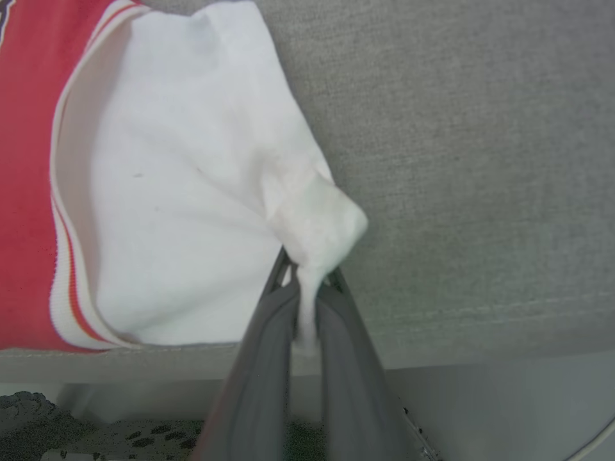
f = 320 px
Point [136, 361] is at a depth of 14cm.
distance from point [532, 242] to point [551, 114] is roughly 5cm
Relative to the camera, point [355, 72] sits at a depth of 13cm.
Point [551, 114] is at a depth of 12cm.
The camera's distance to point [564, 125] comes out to 12cm.
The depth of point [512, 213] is 12cm.
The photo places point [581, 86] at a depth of 12cm.
